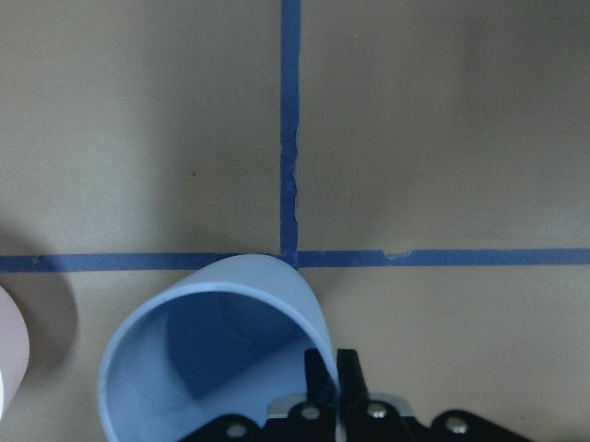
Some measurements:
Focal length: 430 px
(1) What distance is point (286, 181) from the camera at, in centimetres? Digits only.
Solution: 23.3
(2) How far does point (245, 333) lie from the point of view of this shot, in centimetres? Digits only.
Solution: 24.2
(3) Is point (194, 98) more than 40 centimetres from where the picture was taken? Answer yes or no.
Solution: No
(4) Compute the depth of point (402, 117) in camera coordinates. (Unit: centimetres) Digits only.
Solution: 22.5
